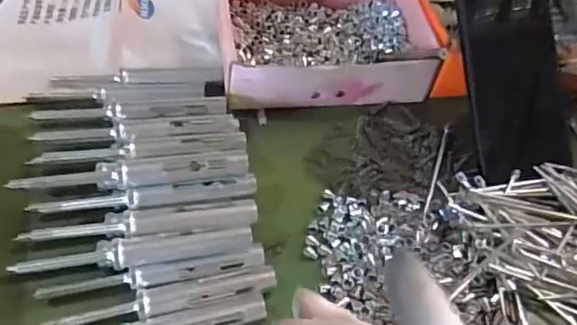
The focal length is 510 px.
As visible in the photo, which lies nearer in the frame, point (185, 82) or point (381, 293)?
point (381, 293)

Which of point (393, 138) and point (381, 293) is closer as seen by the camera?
point (381, 293)

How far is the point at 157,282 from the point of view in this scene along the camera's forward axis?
0.334 metres

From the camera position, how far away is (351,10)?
49.5 centimetres

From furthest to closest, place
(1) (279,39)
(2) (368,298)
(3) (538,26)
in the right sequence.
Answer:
(1) (279,39)
(3) (538,26)
(2) (368,298)

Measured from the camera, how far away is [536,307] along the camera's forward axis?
1.153 feet

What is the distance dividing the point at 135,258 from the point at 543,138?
0.331 m

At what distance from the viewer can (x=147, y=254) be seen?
333 millimetres

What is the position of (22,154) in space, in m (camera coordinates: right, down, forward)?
(-0.203, -0.006, 0.390)

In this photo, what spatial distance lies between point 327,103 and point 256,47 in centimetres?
8.2

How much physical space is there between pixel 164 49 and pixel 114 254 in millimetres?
224

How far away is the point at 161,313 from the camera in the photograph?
0.322 meters

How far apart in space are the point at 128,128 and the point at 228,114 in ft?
0.248

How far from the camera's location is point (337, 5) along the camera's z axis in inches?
19.54

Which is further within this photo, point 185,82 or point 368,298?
point 185,82

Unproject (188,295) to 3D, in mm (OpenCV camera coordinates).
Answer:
(-64, 84, 329)

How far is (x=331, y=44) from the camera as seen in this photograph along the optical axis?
462mm

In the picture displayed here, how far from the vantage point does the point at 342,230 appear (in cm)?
37.1

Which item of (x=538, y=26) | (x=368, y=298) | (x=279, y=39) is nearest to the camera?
(x=368, y=298)

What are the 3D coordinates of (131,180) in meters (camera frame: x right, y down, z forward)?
(-0.106, 0.012, 0.347)

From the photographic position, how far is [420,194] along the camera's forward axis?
389 millimetres

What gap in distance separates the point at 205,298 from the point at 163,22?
28.5 centimetres

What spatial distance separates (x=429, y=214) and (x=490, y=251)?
1.86 inches
